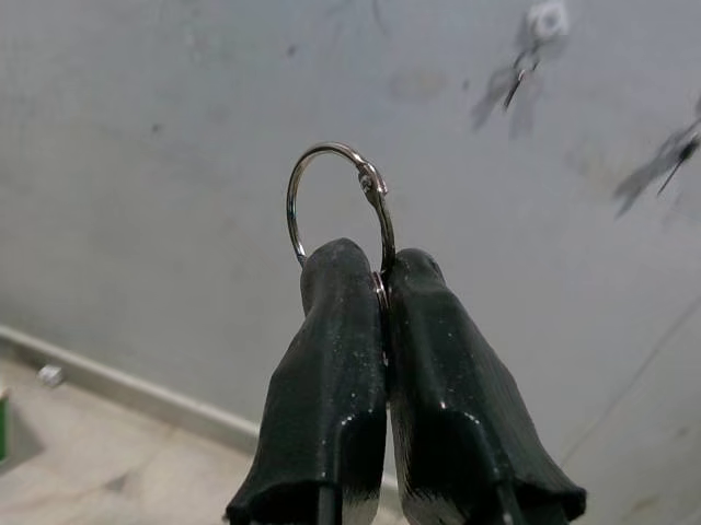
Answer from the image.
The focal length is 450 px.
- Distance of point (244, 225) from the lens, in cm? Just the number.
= 79.0
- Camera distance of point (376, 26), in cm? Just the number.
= 60.6
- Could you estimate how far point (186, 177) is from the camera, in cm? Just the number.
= 78.9
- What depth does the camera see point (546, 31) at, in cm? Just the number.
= 56.8
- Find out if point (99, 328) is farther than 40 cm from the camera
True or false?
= True
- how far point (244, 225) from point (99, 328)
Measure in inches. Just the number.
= 17.1
